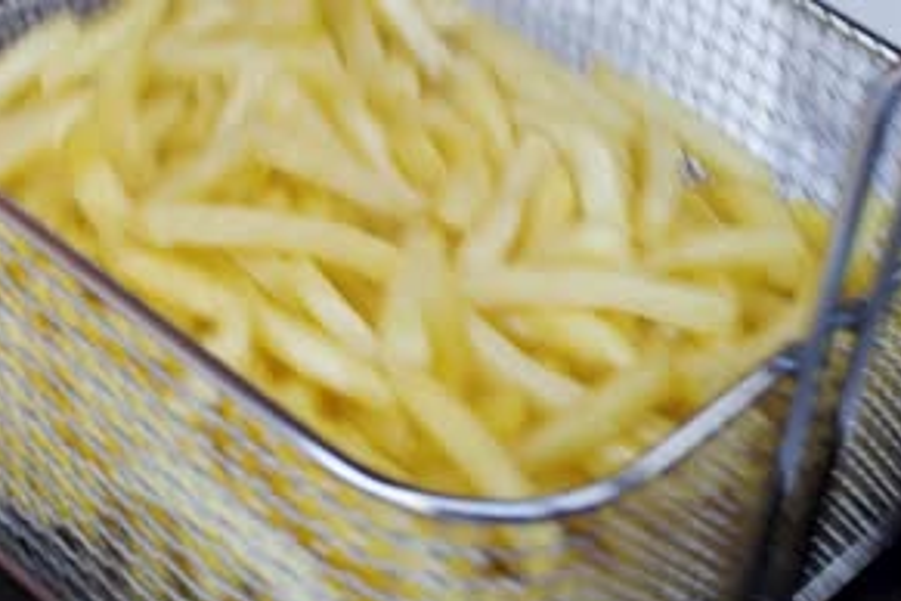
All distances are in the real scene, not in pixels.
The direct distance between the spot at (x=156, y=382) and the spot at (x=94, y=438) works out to 3.5 cm.
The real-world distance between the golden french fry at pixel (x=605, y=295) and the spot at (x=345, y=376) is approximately 7.2 cm.
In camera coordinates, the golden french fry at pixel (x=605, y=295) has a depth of 76.2 cm.
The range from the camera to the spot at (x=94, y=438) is 76.2 cm.
